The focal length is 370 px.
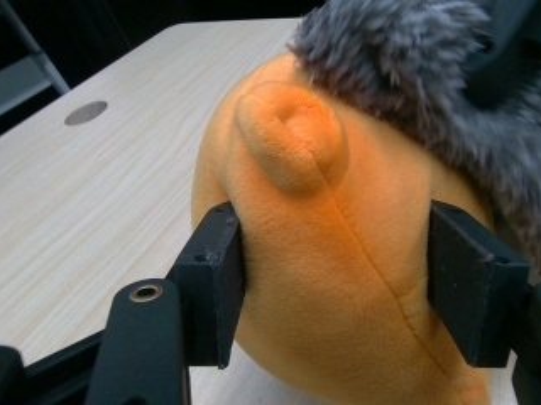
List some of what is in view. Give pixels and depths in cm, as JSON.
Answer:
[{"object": "toy", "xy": [340, 270], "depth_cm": 7.8}]

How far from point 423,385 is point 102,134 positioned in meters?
0.380

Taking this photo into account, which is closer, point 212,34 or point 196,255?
point 196,255

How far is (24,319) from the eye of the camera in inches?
9.17

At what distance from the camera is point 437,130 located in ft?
0.291

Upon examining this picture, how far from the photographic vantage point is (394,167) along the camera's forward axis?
0.079m

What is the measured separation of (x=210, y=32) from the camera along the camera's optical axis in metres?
0.528

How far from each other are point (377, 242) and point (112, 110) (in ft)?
1.340

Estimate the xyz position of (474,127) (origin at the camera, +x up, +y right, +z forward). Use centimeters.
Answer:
(1.8, 5.0, 8.6)

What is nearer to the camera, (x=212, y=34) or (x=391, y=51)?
(x=391, y=51)

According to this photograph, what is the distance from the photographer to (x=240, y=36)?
0.488m

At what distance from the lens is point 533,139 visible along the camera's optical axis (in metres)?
0.088

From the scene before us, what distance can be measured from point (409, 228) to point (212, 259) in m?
0.044

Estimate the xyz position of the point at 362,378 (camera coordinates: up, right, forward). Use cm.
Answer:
(-4.1, 2.1, 8.3)

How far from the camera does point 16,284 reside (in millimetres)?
257

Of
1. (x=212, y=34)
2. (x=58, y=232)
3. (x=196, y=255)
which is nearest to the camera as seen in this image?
(x=196, y=255)

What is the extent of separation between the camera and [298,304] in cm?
8.2

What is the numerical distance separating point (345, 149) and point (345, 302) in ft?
0.109
